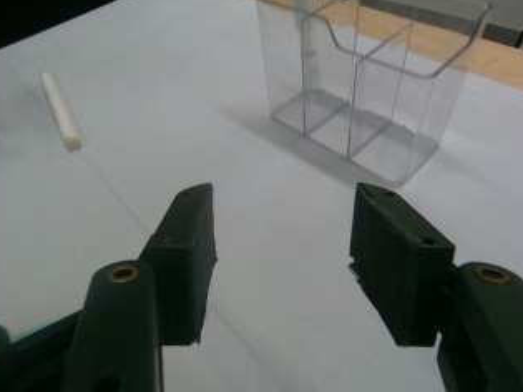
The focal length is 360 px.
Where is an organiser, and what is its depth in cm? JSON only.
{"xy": [391, 100], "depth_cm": 20.5}
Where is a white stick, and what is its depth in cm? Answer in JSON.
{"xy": [65, 120], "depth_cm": 33.3}
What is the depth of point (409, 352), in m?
0.179
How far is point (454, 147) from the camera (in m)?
0.263
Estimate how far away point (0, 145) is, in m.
0.338
